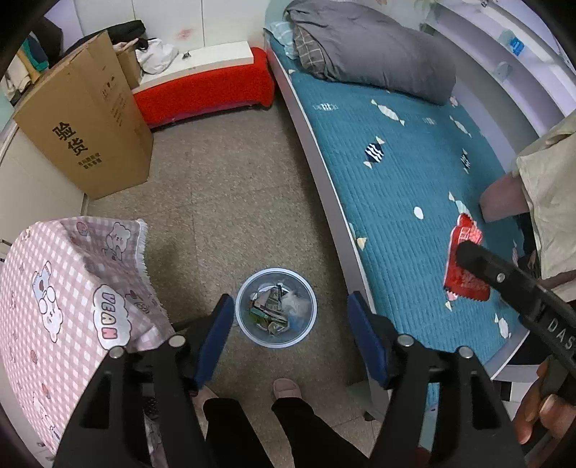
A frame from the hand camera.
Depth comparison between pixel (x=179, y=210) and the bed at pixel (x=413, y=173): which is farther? pixel (x=179, y=210)
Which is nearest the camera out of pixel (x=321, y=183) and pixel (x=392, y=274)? pixel (x=392, y=274)
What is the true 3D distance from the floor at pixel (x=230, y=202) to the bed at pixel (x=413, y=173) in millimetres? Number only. 800
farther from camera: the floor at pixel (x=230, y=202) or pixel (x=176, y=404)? floor at pixel (x=230, y=202)
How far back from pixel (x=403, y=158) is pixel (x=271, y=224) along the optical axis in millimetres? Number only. 329
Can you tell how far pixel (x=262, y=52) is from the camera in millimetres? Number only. 978
